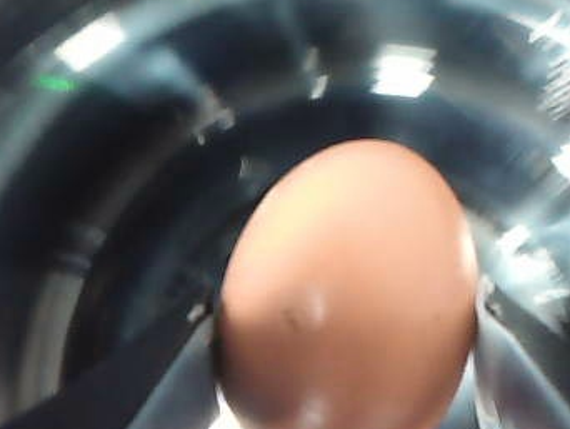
Q1. Range to the egg at pixel (x=347, y=311)?
A1. Approximately 10.8 cm

Q2. How far is the surface at (x=122, y=307) from where the picture was taken?
A2. Approximately 22.7 cm

Q3. Not the pixel distance, the real one: how far is the egg at pixel (x=347, y=311) from the surface at (x=444, y=237)?
A3. Approximately 2.1 cm

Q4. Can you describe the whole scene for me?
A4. A smooth brown egg is in the lower middle of the view, with a gripper finger on each side of it. Behind it is a dark, glossy, curved surface with bright white reflections and a small green glint. Much of the background is blurry.

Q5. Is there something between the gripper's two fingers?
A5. Yes, there is.

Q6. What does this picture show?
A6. A brown egg sits between the two fingers of a gripper, in front of a dark, shiny, rounded surface.

Q7. The surface at (x=27, y=139) — depth?
A7. Approximately 20.3 cm

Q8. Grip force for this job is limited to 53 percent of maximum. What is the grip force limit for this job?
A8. 53 percent of maximum

